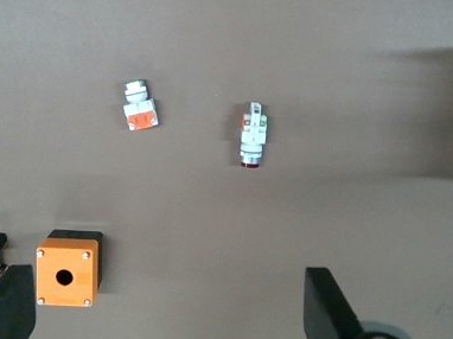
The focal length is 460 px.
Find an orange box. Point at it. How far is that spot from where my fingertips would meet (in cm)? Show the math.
Where the fingertips would meet: pixel (169, 293), depth ≈ 16.4 cm
Orange box: pixel (69, 257), depth ≈ 57.9 cm
Ahead = object depth − fingertip depth = 57.9 − 16.4 = 41.5 cm
Right of the fingertips ≈ -15.2 cm
Down from the fingertips ≈ 11.2 cm
Distance = √(ahead² + right² + down²) = √(41.5² + (-15.2)² + 11.2²) = 45.6 cm
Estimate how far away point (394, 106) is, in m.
0.616
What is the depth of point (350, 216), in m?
0.635
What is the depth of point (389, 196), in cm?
63.2
